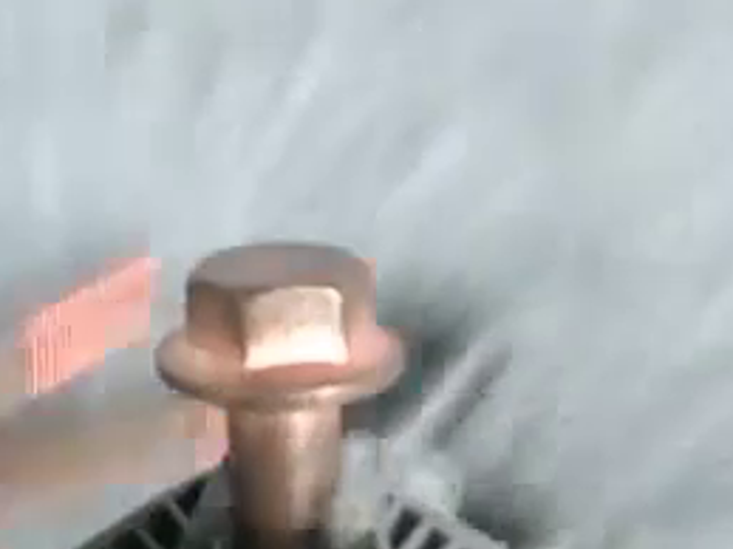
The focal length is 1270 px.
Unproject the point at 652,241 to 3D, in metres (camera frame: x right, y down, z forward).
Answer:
(0.053, -0.006, 0.236)

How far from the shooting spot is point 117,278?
0.222 m

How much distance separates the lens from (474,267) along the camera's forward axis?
0.761 feet

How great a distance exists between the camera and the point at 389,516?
0.381 ft

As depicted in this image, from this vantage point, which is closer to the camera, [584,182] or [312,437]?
[312,437]

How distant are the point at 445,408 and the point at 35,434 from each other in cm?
7.1

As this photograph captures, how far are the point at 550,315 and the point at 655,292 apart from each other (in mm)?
20

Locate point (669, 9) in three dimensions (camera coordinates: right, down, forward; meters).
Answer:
(0.057, -0.050, 0.245)

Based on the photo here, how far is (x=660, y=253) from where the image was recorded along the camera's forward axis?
236 mm

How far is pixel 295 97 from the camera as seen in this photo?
0.767 ft

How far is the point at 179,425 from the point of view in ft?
0.722

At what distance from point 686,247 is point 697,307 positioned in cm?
1.1

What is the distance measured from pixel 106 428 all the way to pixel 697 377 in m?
0.106

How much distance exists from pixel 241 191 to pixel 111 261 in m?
0.027

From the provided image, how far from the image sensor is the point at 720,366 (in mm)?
233

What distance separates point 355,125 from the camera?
234 millimetres

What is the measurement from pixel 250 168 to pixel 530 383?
0.209ft

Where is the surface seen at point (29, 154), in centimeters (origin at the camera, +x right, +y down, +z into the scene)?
(-6.0, -2.1, 22.7)

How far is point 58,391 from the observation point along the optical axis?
21.9 centimetres
